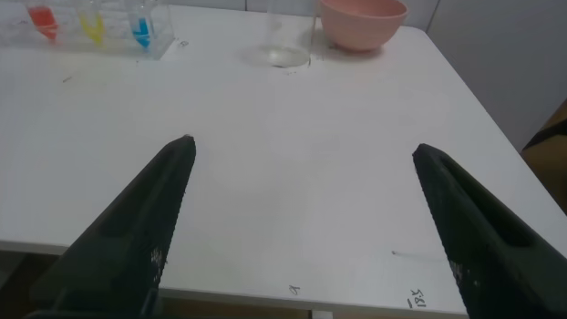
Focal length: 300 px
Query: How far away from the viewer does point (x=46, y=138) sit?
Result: Somewhere near 31.2 centimeters.
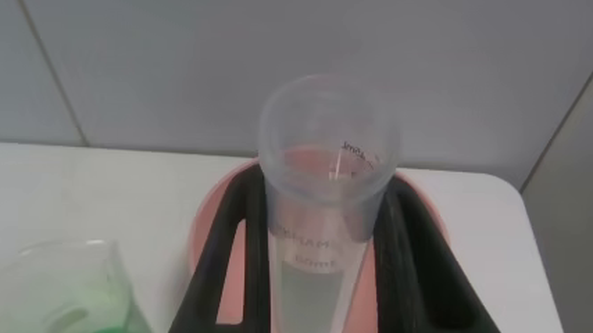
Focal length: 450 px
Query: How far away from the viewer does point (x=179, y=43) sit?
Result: Somewhere near 33.0 centimeters.
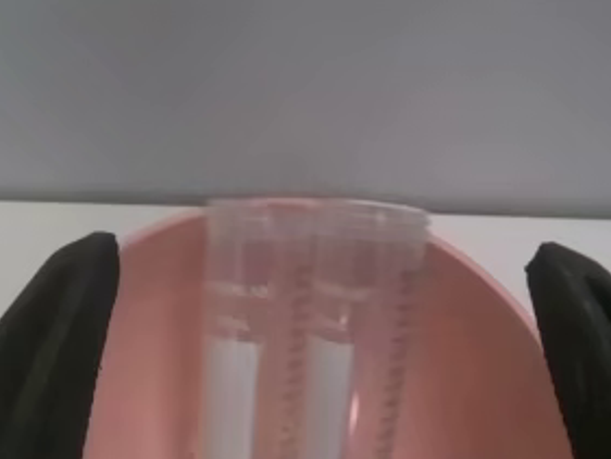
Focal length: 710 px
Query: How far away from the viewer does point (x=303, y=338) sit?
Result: Somewhere near 23.2 centimeters.
